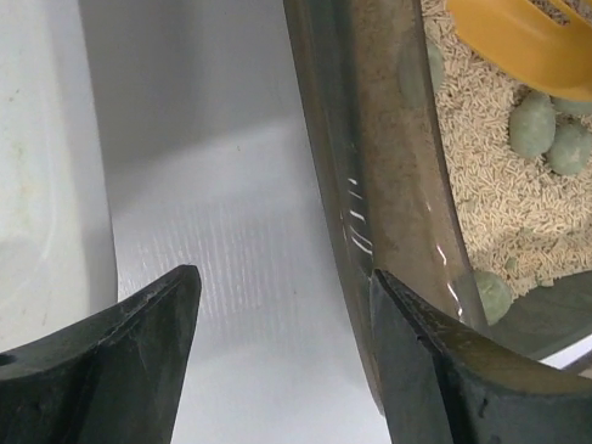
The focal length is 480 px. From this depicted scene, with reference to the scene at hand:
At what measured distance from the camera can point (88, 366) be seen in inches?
3.11

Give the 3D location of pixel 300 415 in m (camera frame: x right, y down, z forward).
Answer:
(0.003, 0.114, 0.280)

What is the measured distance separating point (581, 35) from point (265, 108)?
5.62 inches

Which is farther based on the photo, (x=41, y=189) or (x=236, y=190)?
(x=236, y=190)

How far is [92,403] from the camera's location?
0.080 meters

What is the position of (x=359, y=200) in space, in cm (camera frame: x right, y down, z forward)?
(2.2, -0.8, 16.9)

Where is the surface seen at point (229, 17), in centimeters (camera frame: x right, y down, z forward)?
(-2.8, -8.6, 20.0)

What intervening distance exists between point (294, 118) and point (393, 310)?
134mm

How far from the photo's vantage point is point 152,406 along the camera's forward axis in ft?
0.349

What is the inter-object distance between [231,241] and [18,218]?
0.090m

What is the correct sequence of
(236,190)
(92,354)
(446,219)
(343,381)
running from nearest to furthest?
(92,354), (446,219), (236,190), (343,381)

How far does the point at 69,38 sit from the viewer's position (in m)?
0.179

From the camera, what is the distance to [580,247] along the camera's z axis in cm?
30.5

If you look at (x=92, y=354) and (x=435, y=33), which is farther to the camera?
(x=435, y=33)

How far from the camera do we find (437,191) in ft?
0.517

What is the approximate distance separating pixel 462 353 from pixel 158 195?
16.1 centimetres

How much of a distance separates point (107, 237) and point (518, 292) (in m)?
0.245

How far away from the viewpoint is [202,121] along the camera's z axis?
20.8 cm

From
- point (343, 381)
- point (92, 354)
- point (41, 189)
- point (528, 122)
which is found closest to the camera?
point (92, 354)

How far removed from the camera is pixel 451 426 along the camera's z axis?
71mm

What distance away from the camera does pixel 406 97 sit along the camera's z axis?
149mm

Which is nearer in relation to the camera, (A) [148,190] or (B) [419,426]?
(B) [419,426]

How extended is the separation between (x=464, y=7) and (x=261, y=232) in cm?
14.5
